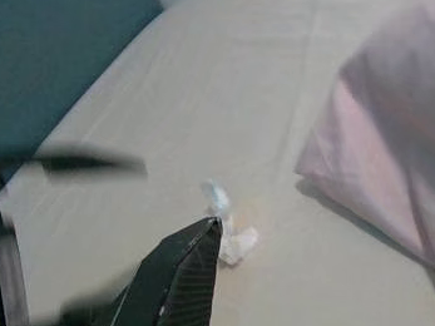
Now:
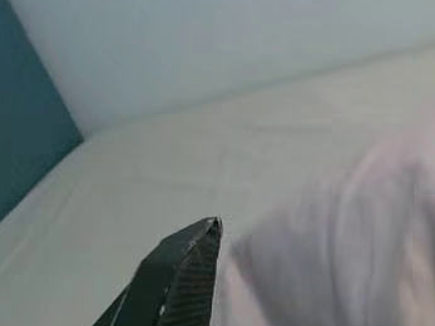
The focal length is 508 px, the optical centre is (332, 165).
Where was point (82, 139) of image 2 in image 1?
[161, 8]
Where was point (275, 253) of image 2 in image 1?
[403, 58]
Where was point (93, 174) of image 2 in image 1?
[175, 41]
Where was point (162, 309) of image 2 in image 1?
on the gripper
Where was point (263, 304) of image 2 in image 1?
[385, 129]
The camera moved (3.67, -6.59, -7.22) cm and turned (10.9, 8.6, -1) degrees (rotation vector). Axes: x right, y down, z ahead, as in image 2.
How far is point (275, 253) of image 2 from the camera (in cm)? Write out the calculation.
In image 1: (403, 58)
Lens distortion: small
Without the rotation = (403, 58) rotated by (-10.9, -8.6, 1) degrees = (326, 157)
Parallax in y = 157 - 253 = -96 px
Pixels from centre = 157 - 165 = -8 px
Depth = (focal length · move down - pixels from centre · move ahead) / parallax = (508 · (-6.59) - (-8) · (-7.22)) / (-96) = (-3347.72 - 57.76) / (-96) = -3405.48 / (-96) = 35.5 cm
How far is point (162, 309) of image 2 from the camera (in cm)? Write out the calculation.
In image 1: it moves with the camera, so can't triangulate
Depth ≈ 7.6 cm
